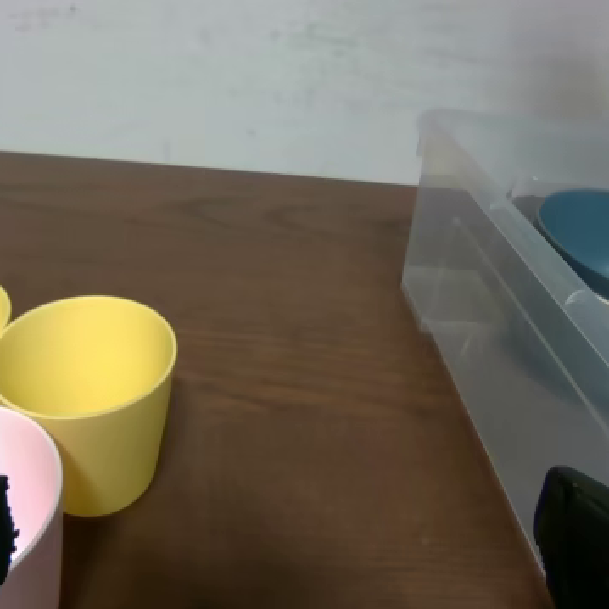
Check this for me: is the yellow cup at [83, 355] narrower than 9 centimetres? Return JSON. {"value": true}
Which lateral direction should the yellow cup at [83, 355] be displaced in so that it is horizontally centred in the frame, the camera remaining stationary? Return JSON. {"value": "right"}
